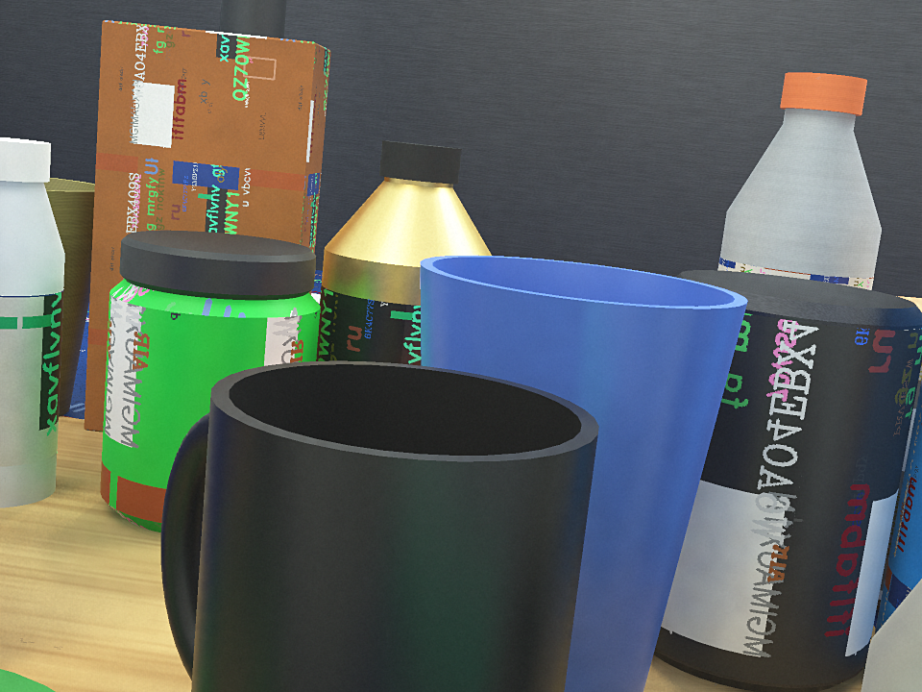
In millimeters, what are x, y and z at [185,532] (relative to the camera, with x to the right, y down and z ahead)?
(-59, 40, 241)

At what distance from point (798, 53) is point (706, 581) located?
74.0 centimetres

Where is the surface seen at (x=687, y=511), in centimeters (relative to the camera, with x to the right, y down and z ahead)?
(5.4, 3.9, 26.5)

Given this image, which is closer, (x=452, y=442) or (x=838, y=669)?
(x=452, y=442)

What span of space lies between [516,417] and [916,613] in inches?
3.09

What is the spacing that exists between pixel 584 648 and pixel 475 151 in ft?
2.695

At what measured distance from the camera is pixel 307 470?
16.4 centimetres

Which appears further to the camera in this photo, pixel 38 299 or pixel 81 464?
pixel 81 464

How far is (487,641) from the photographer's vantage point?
17.1 cm

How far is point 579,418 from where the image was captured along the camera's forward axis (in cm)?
19.6

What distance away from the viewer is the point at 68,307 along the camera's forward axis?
1.606ft

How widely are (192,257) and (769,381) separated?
18.4 centimetres

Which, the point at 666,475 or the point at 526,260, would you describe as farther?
the point at 526,260

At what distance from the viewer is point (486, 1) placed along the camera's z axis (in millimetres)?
1017

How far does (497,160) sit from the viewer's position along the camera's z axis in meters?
1.035

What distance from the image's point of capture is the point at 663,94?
98.2 cm

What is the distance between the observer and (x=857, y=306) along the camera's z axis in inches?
11.59
